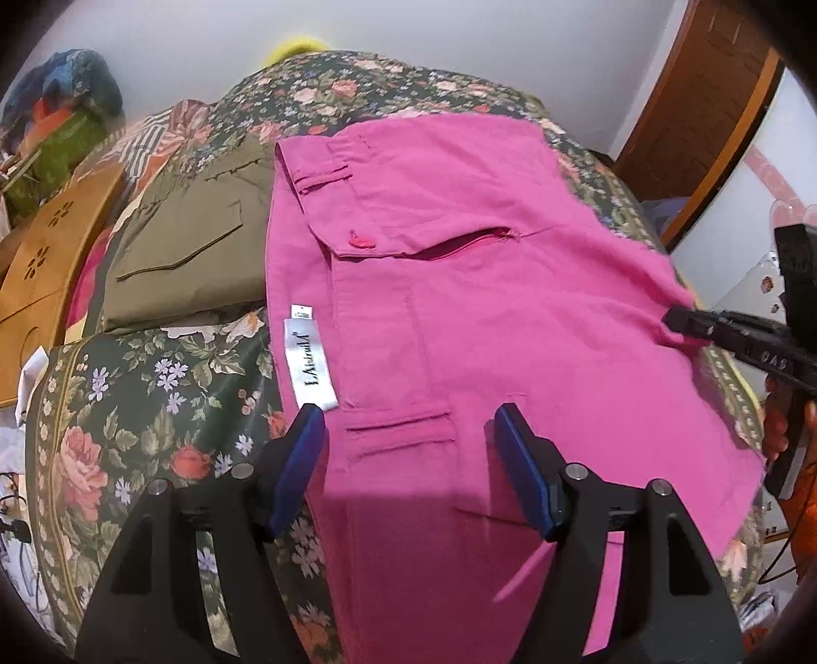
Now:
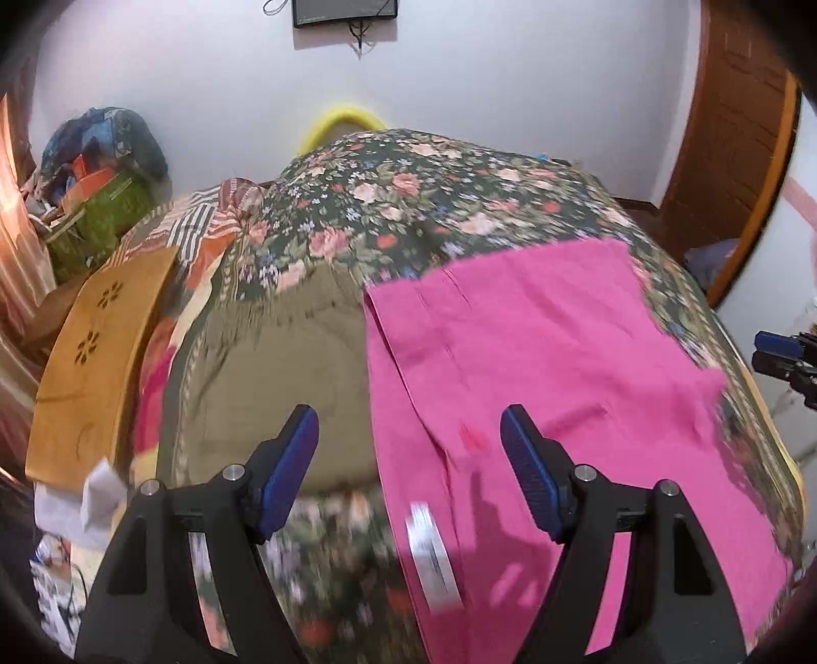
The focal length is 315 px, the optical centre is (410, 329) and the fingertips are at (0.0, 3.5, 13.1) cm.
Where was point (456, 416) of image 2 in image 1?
[345, 224]
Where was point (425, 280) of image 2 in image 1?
[334, 136]
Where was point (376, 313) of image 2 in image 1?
[283, 159]
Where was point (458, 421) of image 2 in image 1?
[349, 230]
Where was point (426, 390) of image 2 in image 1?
[321, 210]
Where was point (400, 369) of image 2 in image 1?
[299, 197]
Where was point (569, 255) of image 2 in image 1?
[482, 125]
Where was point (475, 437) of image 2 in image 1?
[363, 241]
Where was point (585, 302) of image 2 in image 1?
[495, 161]
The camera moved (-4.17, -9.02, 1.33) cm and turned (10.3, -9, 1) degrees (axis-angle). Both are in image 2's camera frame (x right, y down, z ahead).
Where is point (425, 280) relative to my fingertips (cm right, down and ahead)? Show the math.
Same point in image 1: (334, 136)
Lens distortion: too large to triangulate
Depth by eye ≈ 27.1 cm
Right of the camera = (x - centre x) * depth / focal length = (425 - 410) * 27.1 / 315 = 1.3 cm
Down from the camera = (y - centre y) * depth / focal length = (280 - 329) * 27.1 / 315 = -4.2 cm
From the fingertips = (right, down, depth) - fingertips = (1.3, -4.2, 27.1) - (0.0, 3.5, 13.1) = (1.3, -7.7, 14.0) cm
Between the fingers? no
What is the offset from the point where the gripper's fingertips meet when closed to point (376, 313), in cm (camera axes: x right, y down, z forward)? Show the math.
Same point in image 1: (283, 159)
Lens distortion: too large to triangulate
Depth by eye ≈ 26.1 cm
Right of the camera = (x - centre x) * depth / focal length = (376 - 410) * 26.1 / 315 = -2.8 cm
Down from the camera = (y - centre y) * depth / focal length = (313 - 329) * 26.1 / 315 = -1.3 cm
From the fingertips = (right, down, depth) - fingertips = (-2.8, -1.3, 26.1) - (0.0, 3.5, 13.1) = (-2.8, -4.8, 13.0) cm
Between the fingers? no
